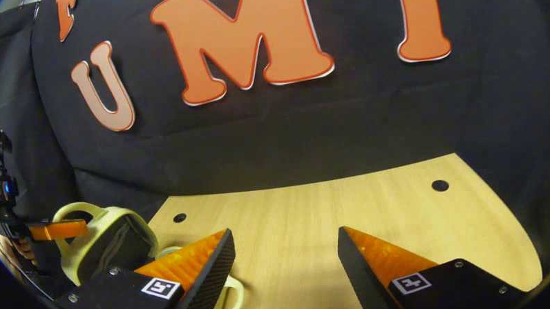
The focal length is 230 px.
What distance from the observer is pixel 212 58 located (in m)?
0.418

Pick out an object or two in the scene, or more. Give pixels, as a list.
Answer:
- case (108, 240)

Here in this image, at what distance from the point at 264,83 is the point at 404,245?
51.9 centimetres

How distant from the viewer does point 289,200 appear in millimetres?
655

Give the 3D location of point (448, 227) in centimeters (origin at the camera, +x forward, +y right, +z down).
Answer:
(37.8, 40.7, 20.9)

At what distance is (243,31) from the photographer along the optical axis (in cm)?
37.6

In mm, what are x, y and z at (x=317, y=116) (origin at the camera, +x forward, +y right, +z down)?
(507, 100, -99)

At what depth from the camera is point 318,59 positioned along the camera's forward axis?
0.410m

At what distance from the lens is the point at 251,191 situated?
73.2 cm

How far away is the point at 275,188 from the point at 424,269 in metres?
0.625

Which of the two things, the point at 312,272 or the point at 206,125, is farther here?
the point at 206,125

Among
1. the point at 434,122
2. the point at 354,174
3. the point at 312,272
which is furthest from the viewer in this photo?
the point at 354,174

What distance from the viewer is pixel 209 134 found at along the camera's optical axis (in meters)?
0.560

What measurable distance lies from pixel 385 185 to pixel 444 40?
18.87 inches

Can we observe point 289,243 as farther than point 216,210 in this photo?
No

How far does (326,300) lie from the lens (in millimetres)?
346

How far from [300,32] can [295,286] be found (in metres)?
0.596

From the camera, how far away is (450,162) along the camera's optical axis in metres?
0.551
